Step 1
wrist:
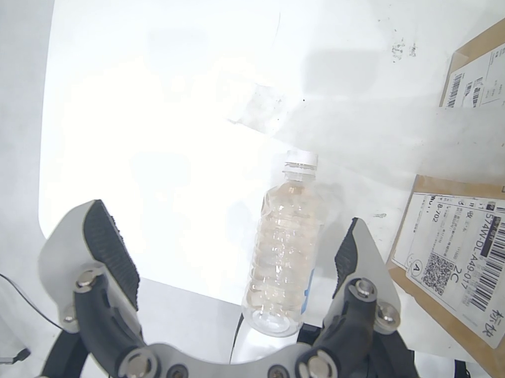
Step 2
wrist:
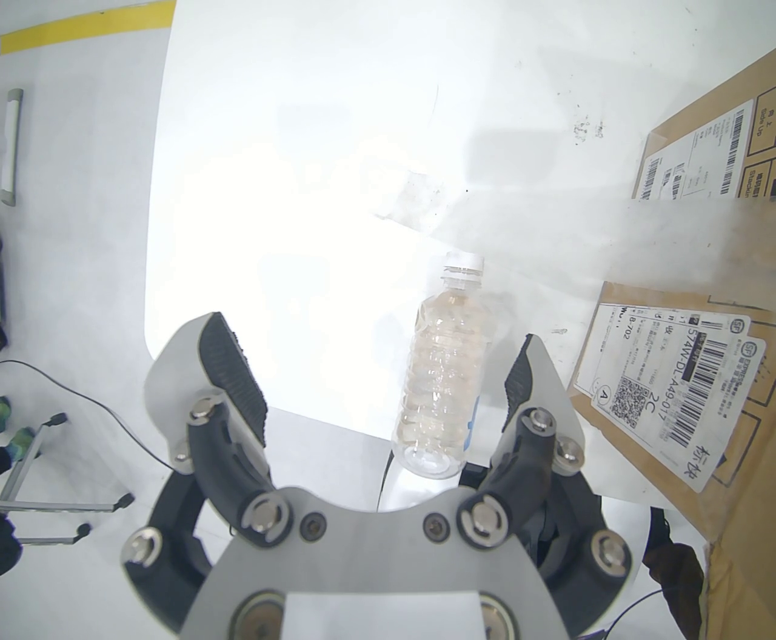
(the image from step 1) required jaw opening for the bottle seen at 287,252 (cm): 6.0
